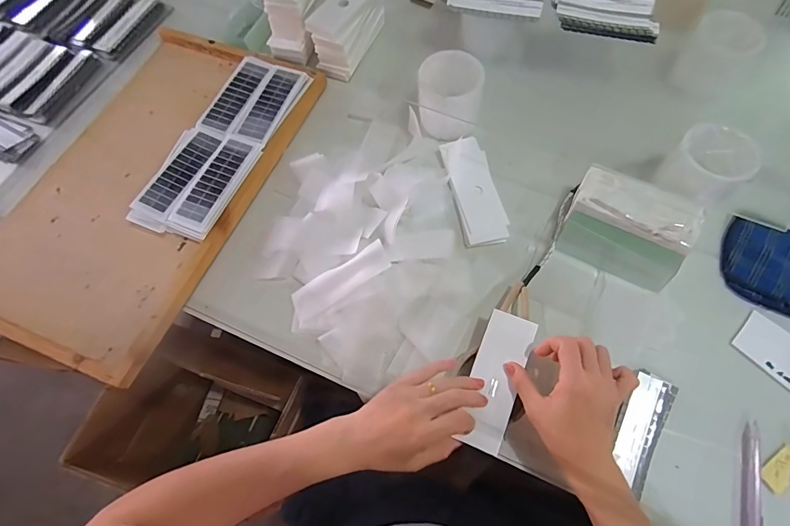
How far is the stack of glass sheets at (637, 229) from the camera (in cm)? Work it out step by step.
Opposite edges: (571, 204), (688, 254)
Real size ≈ 15.9 cm
Apparent size = √((688 − 571)² + (254 − 204)²) = 127 px
Focal length ≈ 410 px
Distance from the camera = focal length × real size / apparent size = 410 × 15.9 / 127 = 51.3 cm
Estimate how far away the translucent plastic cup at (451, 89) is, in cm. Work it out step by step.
Opposite edges: (450, 49), (449, 141)
Real size ≈ 12.9 cm
Apparent size = √((450 − 449)² + (141 − 49)²) = 92 px
Distance from the camera = focal length × real size / apparent size = 410 × 12.9 / 92 = 57.5 cm
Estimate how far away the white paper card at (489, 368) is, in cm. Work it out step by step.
Opposite edges: (516, 316), (475, 448)
Real size ≈ 14.9 cm
Apparent size = √((516 − 475)² + (448 − 316)²) = 138 px
Distance from the camera = focal length × real size / apparent size = 410 × 14.9 / 138 = 44.3 cm
